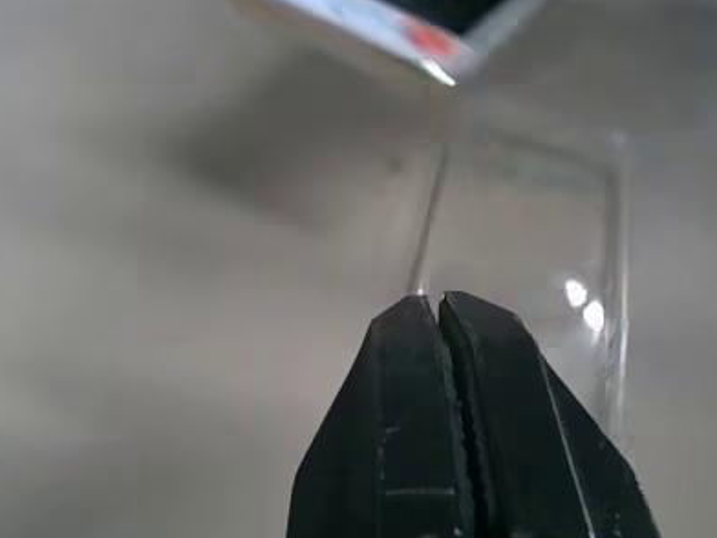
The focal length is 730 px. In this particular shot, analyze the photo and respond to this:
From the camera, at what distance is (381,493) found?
0.198 ft

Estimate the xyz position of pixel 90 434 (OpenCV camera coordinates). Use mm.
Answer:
(-57, 35, 154)

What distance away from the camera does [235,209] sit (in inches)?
8.02

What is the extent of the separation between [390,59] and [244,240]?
67 mm

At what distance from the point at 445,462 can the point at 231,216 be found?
0.149m

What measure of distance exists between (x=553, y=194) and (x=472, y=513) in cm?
17.7

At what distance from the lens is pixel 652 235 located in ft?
0.721

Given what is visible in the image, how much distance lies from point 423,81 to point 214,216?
7.4 cm

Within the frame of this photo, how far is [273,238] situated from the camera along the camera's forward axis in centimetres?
19.9

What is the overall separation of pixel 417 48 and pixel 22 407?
0.380ft

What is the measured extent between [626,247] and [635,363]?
4.2cm

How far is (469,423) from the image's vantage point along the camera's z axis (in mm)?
68

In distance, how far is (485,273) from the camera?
0.662 ft

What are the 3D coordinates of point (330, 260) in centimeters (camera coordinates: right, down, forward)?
(-0.8, -0.2, 19.8)

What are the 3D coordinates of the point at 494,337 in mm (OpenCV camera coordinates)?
(15, 7, 78)

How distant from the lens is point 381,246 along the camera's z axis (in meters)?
0.203

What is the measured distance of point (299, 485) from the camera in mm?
64

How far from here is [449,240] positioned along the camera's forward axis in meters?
0.208

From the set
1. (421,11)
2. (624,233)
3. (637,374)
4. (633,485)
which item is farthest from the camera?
(624,233)

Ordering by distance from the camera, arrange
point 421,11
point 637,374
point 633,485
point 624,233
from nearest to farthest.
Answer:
point 633,485
point 421,11
point 637,374
point 624,233

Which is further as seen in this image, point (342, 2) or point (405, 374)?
point (342, 2)

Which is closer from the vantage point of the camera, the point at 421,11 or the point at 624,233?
the point at 421,11

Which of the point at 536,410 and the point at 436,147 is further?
the point at 436,147
